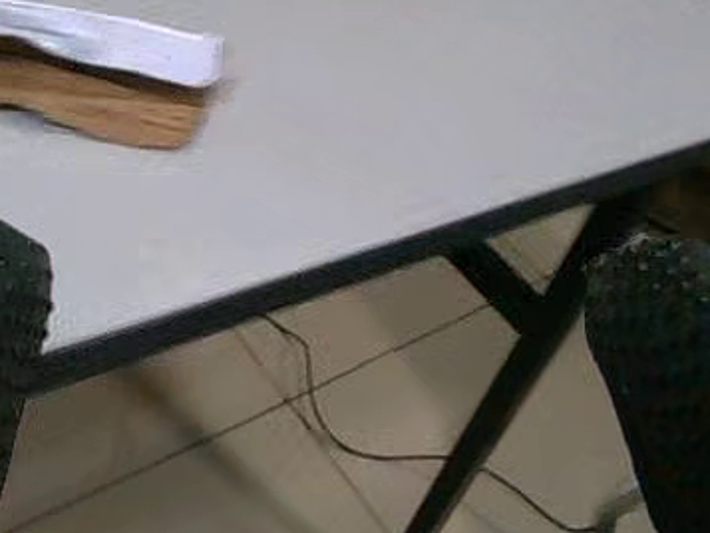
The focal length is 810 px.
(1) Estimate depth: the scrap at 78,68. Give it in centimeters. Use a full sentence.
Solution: The camera depth at the scrap at 78,68 is 26.3 cm.
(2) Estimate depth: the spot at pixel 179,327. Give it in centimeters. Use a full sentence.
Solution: The camera depth at the spot at pixel 179,327 is 21.1 cm.
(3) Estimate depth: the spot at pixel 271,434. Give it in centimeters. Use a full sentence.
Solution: The camera depth at the spot at pixel 271,434 is 103.4 cm.
